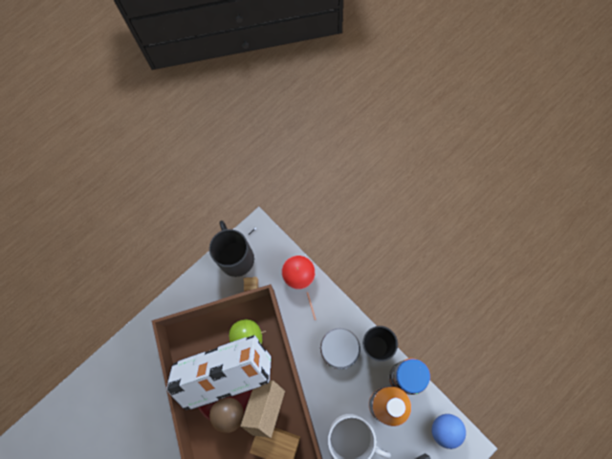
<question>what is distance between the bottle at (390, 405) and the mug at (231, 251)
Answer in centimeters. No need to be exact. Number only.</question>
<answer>50</answer>
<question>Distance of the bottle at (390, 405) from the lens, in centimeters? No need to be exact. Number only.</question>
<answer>94</answer>
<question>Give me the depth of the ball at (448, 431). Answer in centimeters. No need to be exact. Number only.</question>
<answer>105</answer>
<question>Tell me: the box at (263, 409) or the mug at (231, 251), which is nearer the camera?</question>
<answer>box</answer>
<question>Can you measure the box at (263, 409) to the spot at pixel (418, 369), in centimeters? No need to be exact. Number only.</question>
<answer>30</answer>
